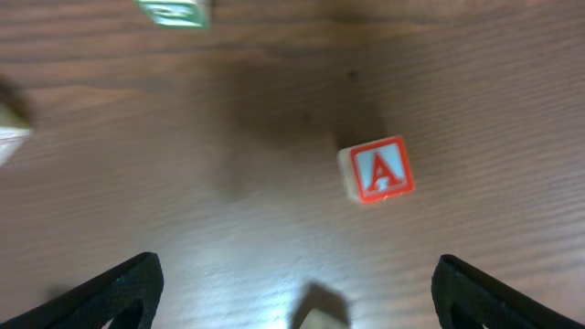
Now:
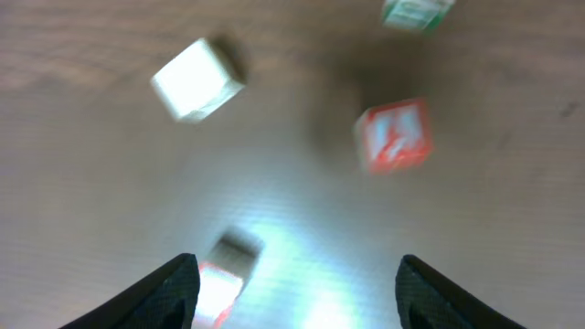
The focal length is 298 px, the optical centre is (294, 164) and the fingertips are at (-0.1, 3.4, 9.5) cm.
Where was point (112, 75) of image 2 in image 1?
out of view
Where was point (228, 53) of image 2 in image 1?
[1, 96]
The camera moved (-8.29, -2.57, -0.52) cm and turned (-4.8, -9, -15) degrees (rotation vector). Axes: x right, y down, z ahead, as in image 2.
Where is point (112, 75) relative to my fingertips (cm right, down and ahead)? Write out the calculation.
Match in image 1: out of view, so can't triangulate
Estimated depth: about 20.3 cm
Right of the camera: about -12.6 cm
Down from the camera: about -6.2 cm
Offset = (right, down, depth) - fingertips = (-12.6, -6.2, 20.3) - (-0.1, 3.4, 9.5) = (-12.5, -9.6, 10.8) cm
Is that point where the fingertips would close? no
